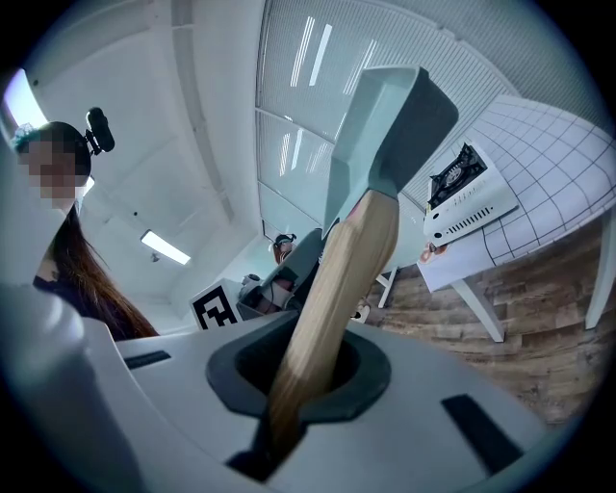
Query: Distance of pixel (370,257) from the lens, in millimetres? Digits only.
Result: 63
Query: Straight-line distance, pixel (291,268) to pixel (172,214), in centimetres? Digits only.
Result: 330.2
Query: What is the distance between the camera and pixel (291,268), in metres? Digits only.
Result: 0.154
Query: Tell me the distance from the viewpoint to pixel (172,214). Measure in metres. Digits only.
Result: 2.174
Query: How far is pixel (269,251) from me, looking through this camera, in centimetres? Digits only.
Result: 393.8
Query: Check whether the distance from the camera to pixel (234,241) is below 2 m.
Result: no
